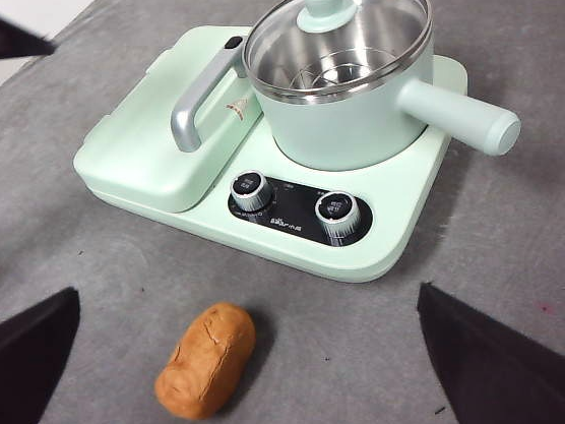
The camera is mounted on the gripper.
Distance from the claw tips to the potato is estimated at 24.4 centimeters.
